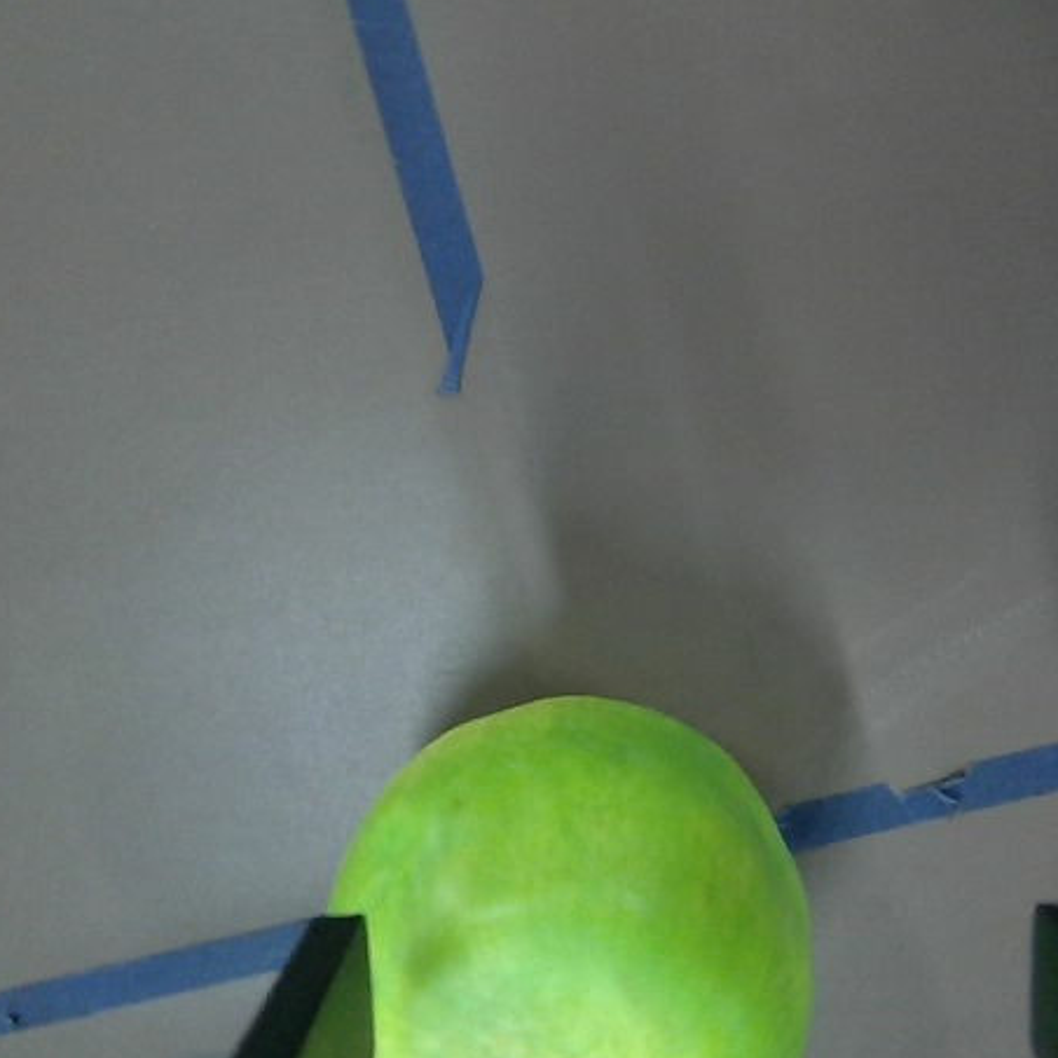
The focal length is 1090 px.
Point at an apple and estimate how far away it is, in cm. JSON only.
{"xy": [576, 907], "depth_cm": 15.1}
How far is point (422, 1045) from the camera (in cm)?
15.2
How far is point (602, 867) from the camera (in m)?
0.153
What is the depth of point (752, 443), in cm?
19.9
